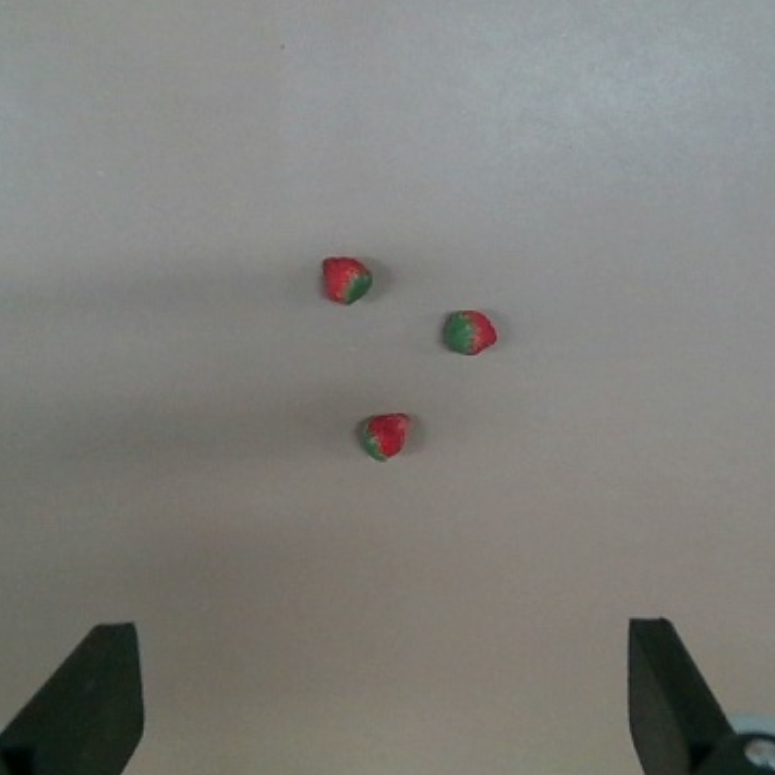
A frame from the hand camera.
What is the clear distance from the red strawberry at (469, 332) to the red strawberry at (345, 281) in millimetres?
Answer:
about 60 mm
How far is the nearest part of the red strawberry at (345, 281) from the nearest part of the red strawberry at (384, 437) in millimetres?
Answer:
about 86 mm
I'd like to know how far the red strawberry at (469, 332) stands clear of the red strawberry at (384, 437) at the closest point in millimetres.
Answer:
about 62 mm
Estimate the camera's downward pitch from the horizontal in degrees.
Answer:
about 73 deg
